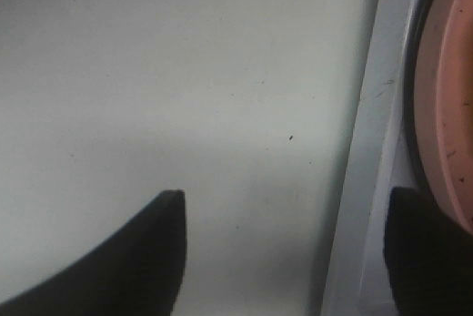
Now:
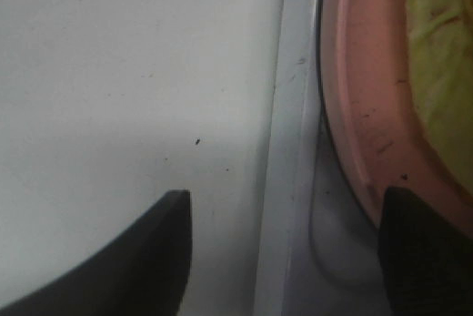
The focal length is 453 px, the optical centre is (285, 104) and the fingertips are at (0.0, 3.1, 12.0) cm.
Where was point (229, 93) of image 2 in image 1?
[318, 100]
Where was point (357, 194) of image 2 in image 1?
[432, 189]
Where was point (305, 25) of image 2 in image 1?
[396, 53]
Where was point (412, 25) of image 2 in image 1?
out of view
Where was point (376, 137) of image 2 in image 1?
[444, 146]
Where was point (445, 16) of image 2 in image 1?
out of view
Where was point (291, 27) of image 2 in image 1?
[381, 53]
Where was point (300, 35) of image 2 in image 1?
[391, 60]
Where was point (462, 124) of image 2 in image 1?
out of view
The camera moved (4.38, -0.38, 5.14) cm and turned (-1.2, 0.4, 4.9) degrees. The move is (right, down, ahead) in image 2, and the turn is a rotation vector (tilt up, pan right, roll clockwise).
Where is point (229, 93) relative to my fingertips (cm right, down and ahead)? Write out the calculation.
In image 1: (318, 100)
Lens distortion: small
Without the rotation = (318, 100) rotated by (1.2, -0.4, -4.9) degrees = (314, 88)
Shift in x = 314 - 229 = 85 px
Pixels from centre = 314 - 285 = 29 px
Depth = (focal length * move right - pixels from centre * move ahead) / shift = (453 * 4.38 - 29 * 5.14) / 85 = (1984.14 - 149.06) / 85 = 1835.08 / 85 = 21.6 cm
Right of the camera = (x - centre x) * depth / focal length = (229 - 285) * 21.6 / 453 = -2.7 cm
Down from the camera = (y - centre y) * depth / focal length = (93 - 104) * 21.6 / 453 = -0.5 cm
Offset = (right, down, depth) - fingertips = (-2.7, -0.5, 21.6) - (0.0, 3.1, 12.0) = (-2.7, -3.6, 9.6) cm
Would closing now pinch that exact spot? no
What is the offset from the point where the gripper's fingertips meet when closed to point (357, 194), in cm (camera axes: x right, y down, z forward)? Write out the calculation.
In image 1: (432, 189)
Lens distortion: small
Without the rotation = (432, 189) rotated by (1.2, -0.4, -4.9) degrees = (434, 166)
Shift in x = 434 - 357 = 77 px
Pixels from centre = 434 - 285 = 149 px
Depth = (focal length * move right - pixels from centre * move ahead) / shift = (453 * 4.38 - 149 * 5.14) / 77 = (1984.14 - 765.86) / 77 = 1218.28 / 77 = 15.8 cm
Right of the camera = (x - centre x) * depth / focal length = (357 - 285) * 15.8 / 453 = 2.5 cm
Down from the camera = (y - centre y) * depth / focal length = (194 - 104) * 15.8 / 453 = 3.1 cm
Offset = (right, down, depth) - fingertips = (2.5, 3.1, 15.8) - (0.0, 3.1, 12.0) = (2.5, 0.0, 3.8) cm
Would closing now pinch that exact spot? no
